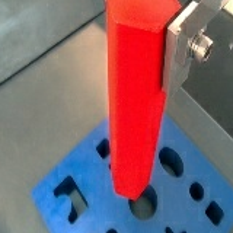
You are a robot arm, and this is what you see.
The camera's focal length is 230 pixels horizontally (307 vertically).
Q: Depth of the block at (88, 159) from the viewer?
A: 14.6 in
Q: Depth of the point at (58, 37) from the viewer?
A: 22.0 in
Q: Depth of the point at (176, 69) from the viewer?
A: 4.4 in
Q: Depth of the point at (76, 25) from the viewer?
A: 22.7 in
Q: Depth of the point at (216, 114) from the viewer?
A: 17.3 in
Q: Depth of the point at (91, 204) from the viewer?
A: 13.4 in
